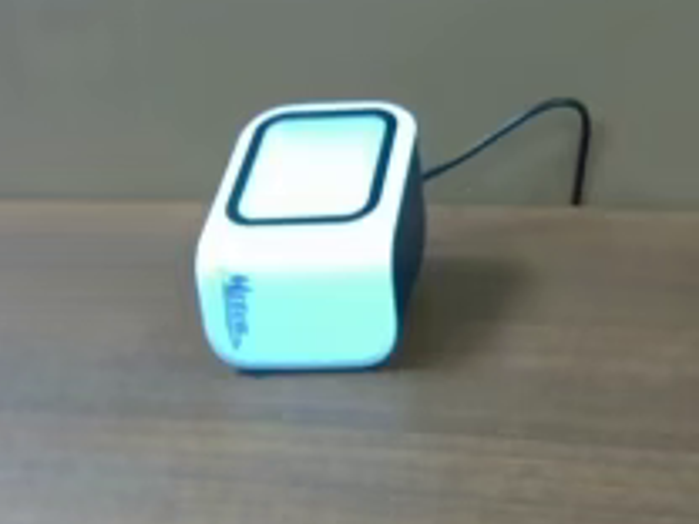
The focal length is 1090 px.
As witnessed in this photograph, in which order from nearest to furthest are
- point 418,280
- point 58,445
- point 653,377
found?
point 653,377
point 58,445
point 418,280

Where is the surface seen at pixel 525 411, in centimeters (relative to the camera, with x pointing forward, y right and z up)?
(44.8, 7.4, -6.2)

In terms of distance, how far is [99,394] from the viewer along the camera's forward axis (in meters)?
0.52

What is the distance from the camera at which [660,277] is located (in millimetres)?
536

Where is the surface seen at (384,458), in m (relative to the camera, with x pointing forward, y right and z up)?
(0.436, 0.016, -0.077)

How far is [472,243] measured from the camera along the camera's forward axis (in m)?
0.60

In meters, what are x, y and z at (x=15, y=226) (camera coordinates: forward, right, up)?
(0.733, -0.199, 0.021)

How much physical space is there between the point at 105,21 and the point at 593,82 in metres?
0.29

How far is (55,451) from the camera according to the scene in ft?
1.59

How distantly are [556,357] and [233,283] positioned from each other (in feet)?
0.47

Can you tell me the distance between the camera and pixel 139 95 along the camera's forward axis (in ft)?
2.31

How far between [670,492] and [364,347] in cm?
16.0

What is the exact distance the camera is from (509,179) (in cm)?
63.7

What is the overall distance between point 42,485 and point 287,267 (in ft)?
0.42

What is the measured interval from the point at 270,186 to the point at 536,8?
0.18 metres

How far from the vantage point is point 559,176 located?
625 millimetres

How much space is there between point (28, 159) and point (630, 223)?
391 millimetres

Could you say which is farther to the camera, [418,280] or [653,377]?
[418,280]

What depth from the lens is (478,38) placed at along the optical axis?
60.4 centimetres

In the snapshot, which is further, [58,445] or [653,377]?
[58,445]

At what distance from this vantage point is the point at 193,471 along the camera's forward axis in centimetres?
45.4

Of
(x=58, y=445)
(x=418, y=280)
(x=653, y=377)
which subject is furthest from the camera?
(x=418, y=280)
